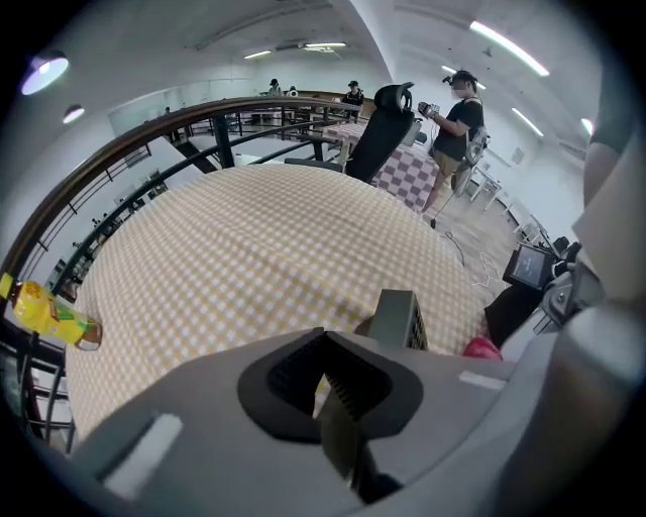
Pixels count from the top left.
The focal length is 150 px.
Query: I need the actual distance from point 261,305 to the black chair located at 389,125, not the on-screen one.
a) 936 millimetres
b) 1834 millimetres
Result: a
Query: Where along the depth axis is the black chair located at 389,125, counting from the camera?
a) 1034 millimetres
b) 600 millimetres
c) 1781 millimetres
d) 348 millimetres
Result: b
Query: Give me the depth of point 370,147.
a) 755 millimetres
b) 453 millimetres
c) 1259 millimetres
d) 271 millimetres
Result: a
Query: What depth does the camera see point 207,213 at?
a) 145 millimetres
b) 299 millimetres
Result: b
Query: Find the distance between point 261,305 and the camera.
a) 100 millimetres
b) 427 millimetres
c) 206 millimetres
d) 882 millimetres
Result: c
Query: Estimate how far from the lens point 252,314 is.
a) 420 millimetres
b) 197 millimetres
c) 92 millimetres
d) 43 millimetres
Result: b
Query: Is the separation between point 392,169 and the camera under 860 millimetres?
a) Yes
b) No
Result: b
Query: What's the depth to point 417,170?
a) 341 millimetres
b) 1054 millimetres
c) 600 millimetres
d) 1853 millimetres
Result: b
